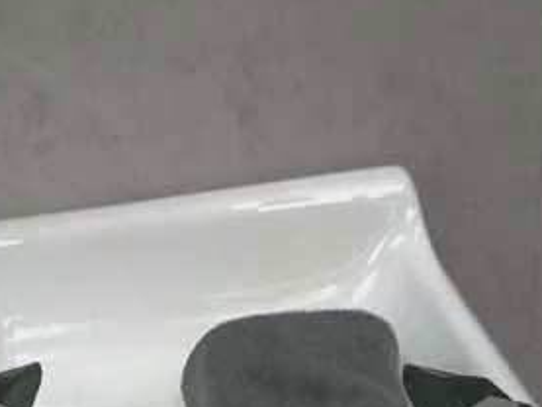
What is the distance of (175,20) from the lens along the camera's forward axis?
369 millimetres

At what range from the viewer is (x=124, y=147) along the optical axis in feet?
1.283

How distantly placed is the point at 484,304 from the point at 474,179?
0.275 feet

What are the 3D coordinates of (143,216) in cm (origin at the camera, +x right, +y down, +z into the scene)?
(-6.6, 0.6, 38.8)

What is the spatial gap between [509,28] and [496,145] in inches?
2.52

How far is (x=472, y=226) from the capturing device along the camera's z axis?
0.448m

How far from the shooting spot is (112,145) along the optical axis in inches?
15.32

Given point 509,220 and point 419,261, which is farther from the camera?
point 509,220

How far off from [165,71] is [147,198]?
7.0cm

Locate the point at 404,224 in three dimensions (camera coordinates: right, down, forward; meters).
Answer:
(0.065, 0.010, 0.388)

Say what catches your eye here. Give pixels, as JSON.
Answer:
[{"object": "towel", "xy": [290, 386]}]

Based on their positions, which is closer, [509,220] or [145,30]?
[145,30]

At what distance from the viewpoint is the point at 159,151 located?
39.6 centimetres

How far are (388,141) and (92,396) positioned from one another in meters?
0.202

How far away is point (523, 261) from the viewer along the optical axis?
464 mm

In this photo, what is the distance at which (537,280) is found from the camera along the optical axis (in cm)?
47.1

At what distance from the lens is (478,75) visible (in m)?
0.410
